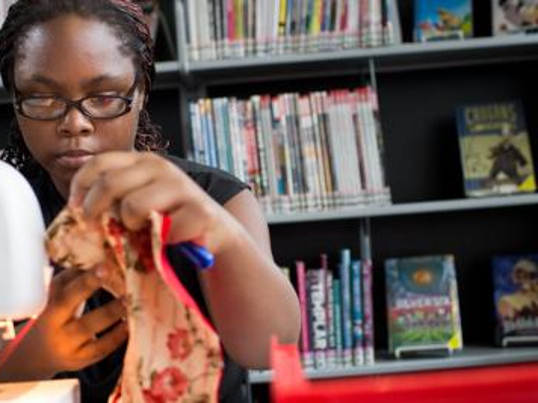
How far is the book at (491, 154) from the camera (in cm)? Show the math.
Endpoints: (490, 102), (500, 194)
Physical span ≈ 23.3 cm
Span in pixels = sqrt((500 - 490)^2 + (194 - 102)^2) = 93 px
Focal length ≈ 960 px
Distance from the camera = focal length * physical span / span in pixels = 960 * 23.3 / 93 = 240.5 cm
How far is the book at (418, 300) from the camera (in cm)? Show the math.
Endpoints: (423, 256), (423, 351)
Physical span ≈ 23.6 cm
Span in pixels = 351 - 256 = 95 px
Distance from the camera = focal length * physical span / span in pixels = 960 * 23.6 / 95 = 238.5 cm
